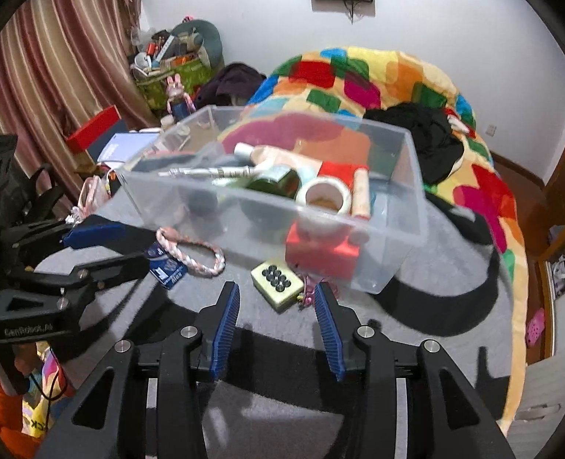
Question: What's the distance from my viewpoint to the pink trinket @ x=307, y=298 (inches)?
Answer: 6.3 in

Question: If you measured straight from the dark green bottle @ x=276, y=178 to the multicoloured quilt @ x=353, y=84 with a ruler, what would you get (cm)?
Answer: 66.3 cm

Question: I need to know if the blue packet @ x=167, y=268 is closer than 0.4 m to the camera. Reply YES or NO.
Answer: YES

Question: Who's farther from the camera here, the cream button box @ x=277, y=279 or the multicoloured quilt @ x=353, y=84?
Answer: the multicoloured quilt

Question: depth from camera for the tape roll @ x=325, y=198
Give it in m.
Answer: 0.161 m

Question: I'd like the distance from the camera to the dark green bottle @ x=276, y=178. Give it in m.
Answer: 0.187 m

